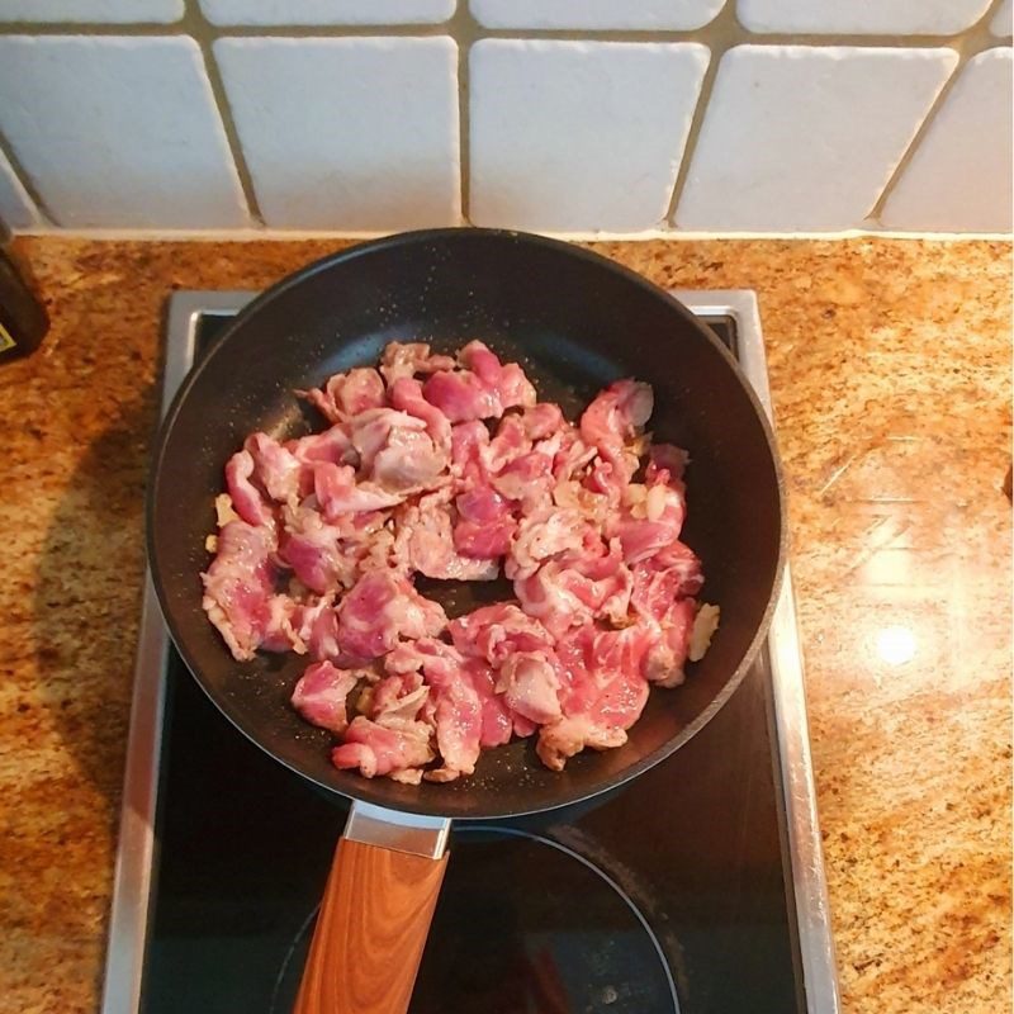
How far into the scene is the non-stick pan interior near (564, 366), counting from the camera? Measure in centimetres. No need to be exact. 78
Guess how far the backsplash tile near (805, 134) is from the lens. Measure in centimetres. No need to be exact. 74
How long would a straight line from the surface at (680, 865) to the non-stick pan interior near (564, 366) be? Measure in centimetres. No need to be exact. 24
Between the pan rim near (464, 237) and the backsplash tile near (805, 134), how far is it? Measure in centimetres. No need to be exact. 16
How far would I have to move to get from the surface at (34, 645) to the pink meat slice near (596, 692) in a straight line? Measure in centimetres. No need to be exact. 24
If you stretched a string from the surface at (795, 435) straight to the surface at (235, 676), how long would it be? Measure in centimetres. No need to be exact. 28
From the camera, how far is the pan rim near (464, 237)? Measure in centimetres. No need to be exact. 73
